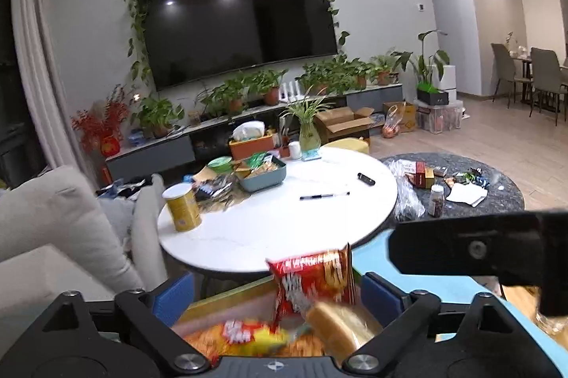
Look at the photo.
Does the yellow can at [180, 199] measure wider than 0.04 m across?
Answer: Yes
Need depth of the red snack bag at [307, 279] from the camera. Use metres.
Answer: Around 0.33 m
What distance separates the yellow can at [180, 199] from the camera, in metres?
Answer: Around 0.78 m
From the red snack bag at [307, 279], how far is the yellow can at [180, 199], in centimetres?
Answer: Around 55 cm
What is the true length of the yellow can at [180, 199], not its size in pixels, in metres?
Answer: Around 0.14 m
